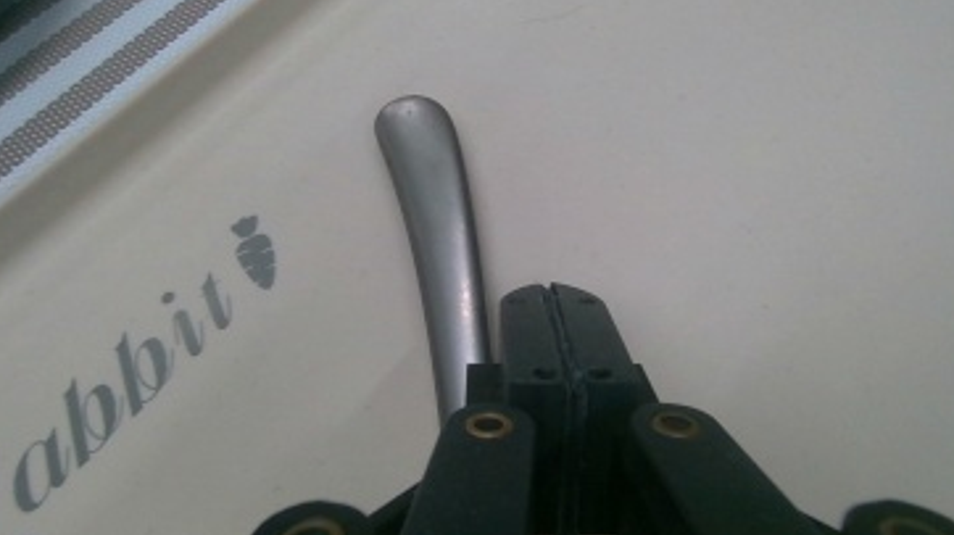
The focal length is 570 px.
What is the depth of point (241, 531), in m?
0.10
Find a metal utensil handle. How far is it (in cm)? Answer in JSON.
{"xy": [415, 133], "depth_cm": 13.3}
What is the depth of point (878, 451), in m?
0.10
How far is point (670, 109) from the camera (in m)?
0.13
